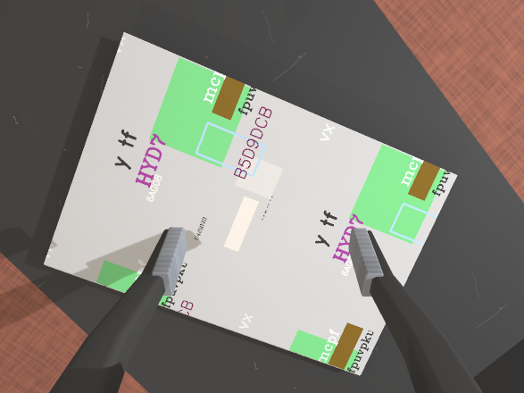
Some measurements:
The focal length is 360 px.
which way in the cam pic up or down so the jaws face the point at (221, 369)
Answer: Camera frame says down.
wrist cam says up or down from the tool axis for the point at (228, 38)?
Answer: Up, in its own frame.
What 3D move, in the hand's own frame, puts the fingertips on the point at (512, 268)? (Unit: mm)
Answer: 157 mm right, 63 mm down and 46 mm forward in the hand's frame.
